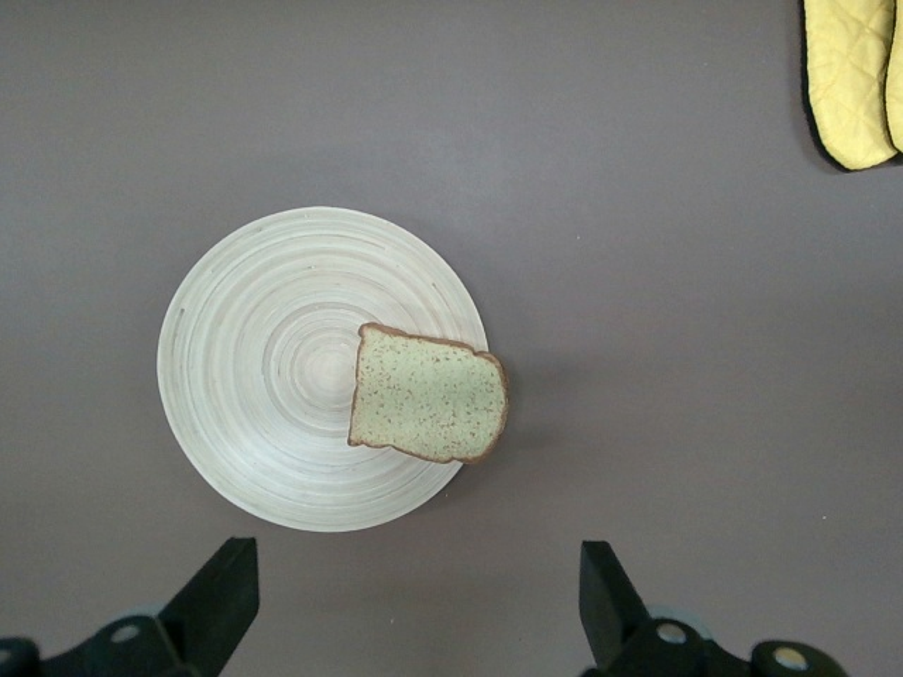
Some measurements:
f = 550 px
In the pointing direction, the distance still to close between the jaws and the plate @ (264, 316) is 35 cm.
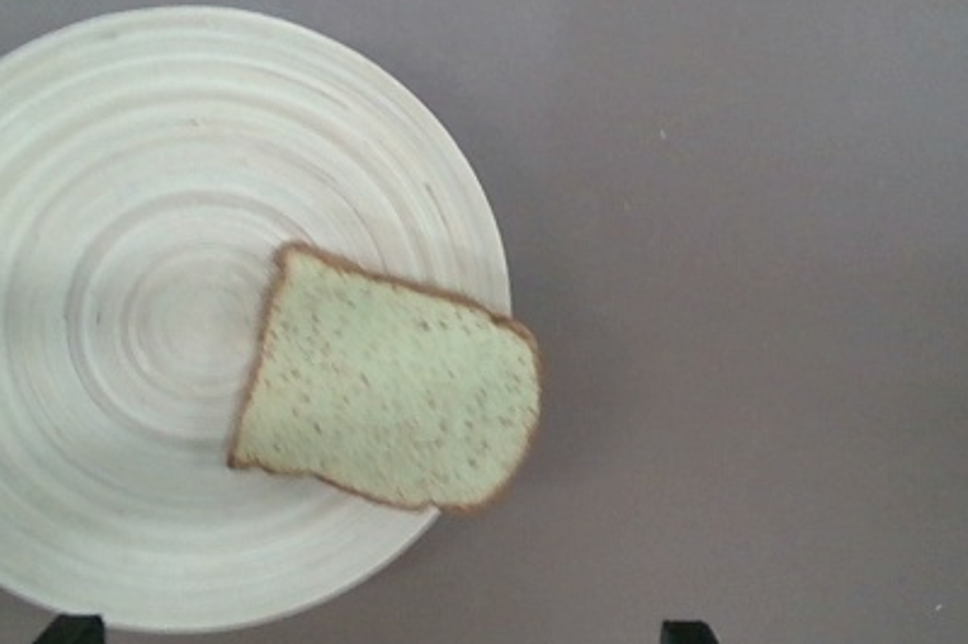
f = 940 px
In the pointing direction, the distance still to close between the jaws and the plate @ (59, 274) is 28 cm.
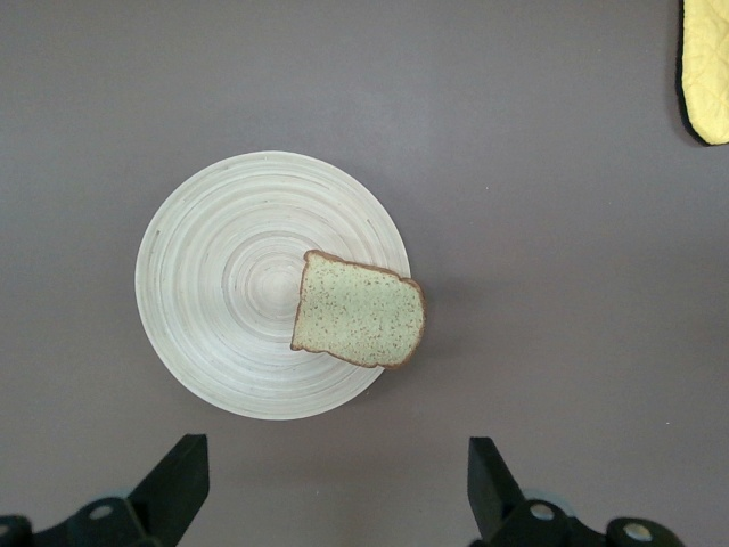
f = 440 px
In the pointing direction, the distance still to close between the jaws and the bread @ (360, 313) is 32 cm.
